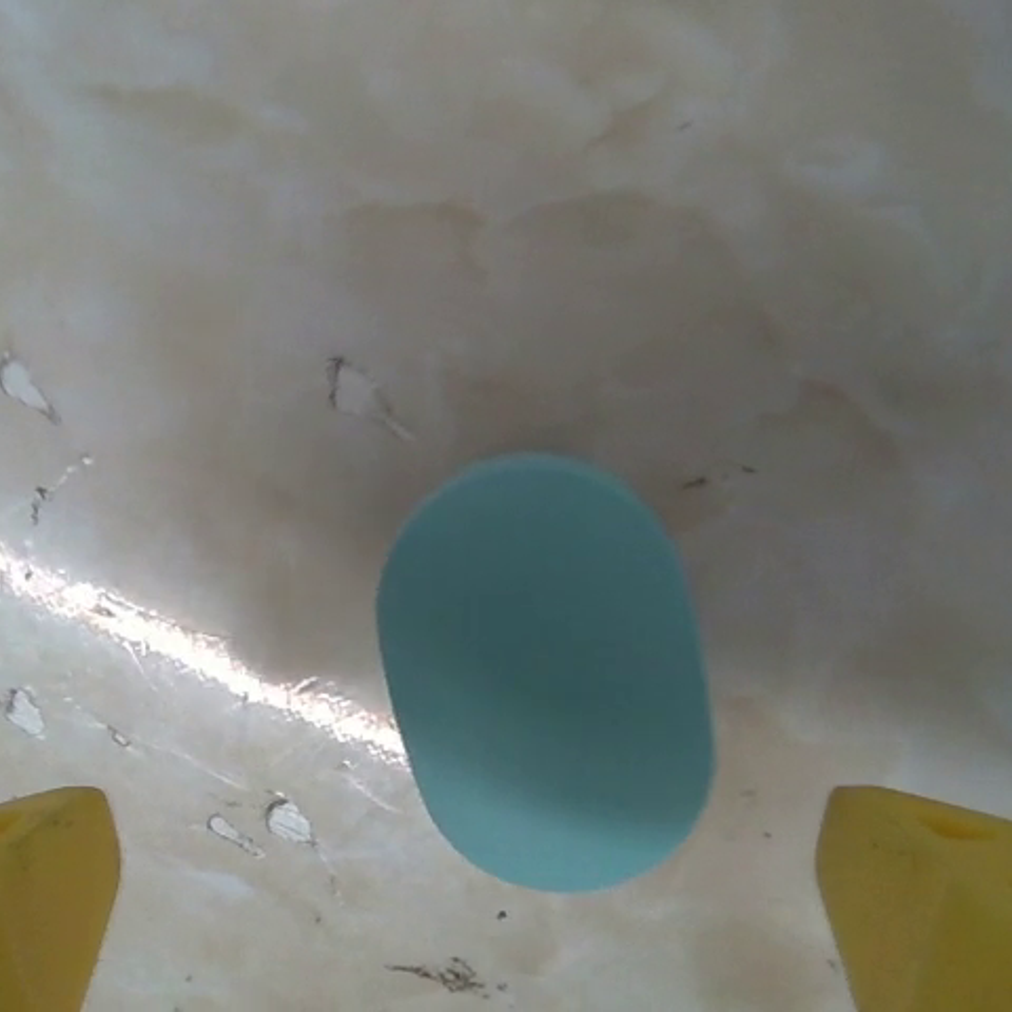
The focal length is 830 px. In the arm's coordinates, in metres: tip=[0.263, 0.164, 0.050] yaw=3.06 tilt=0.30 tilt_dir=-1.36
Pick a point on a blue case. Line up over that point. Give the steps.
Blue case: at (545, 671)
Spot straight below the gripper: (479, 770)
Offset right in the image ≈ 0.008 m
Offset up in the image ≈ 0.015 m
Image right, in the arm's axes = (cos(yaw), sin(yaw)) = (cos(3.06), sin(3.06)) = (-0.997, 0.082)
Image up, in the arm's axes = (-sin(yaw), cos(yaw)) = (-0.082, -0.997)
Move = offset right × image right + offset up × image up = 0.008 × (-0.997, 0.082) + 0.015 × (-0.082, -0.997) = (-0.009, -0.014) m
Target = tip + move = (0.263, 0.164) + (-0.009, -0.014) = (0.254, 0.150) m
Distance to move = √((-0.009)² + (-0.014)²) = 0.017 m
Already lined up (within 0.02 m)? 0.017 < 0.02, so yes
